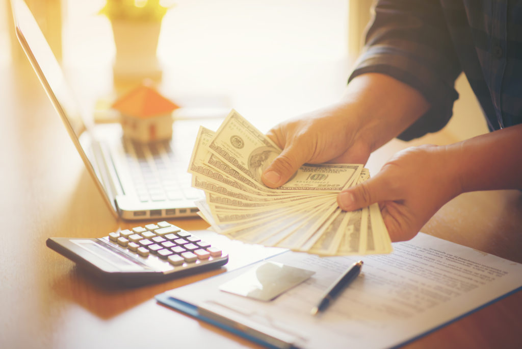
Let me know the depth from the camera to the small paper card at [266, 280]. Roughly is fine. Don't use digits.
Fifty-five centimetres
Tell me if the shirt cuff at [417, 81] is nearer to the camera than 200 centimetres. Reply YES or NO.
YES
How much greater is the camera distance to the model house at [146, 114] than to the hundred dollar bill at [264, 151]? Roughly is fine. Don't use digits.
Twenty-two centimetres
